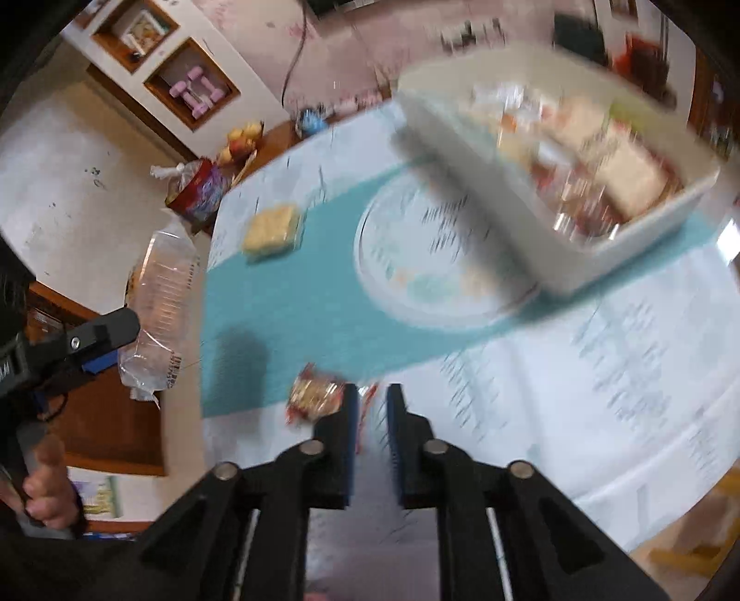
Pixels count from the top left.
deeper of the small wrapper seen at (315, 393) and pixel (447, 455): The small wrapper seen at (315, 393).
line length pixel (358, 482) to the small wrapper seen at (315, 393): 8.3 centimeters.
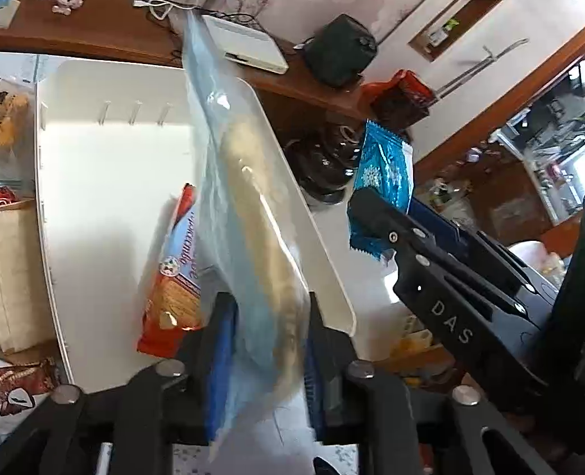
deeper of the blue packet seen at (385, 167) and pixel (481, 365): The blue packet seen at (385, 167).
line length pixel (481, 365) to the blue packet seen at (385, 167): 11.7 centimeters.
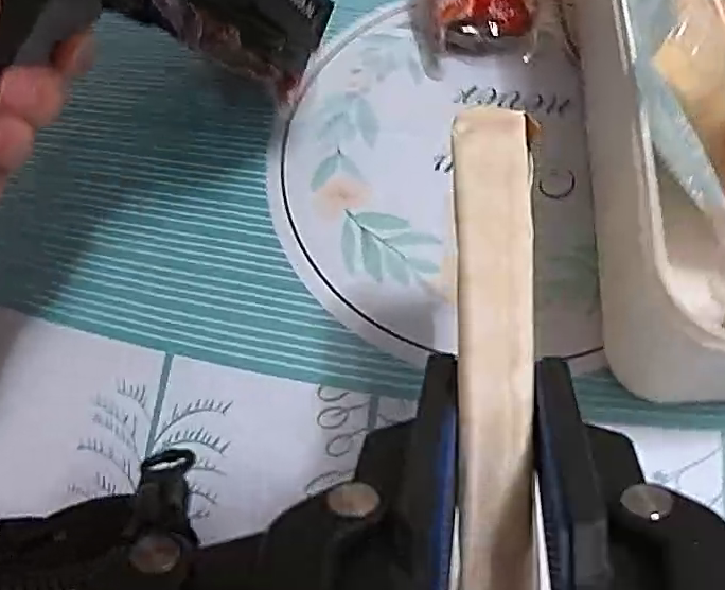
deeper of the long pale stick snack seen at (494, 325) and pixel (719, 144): Pixel (719, 144).
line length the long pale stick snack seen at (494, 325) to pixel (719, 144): 13.0 centimeters.
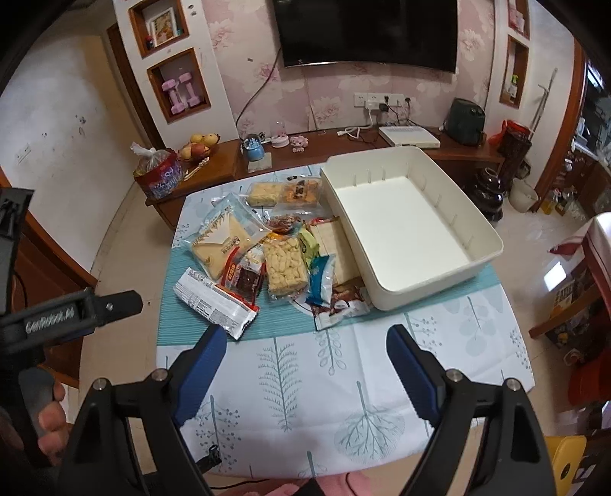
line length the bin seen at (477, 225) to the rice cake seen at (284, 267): 34.7 centimeters.
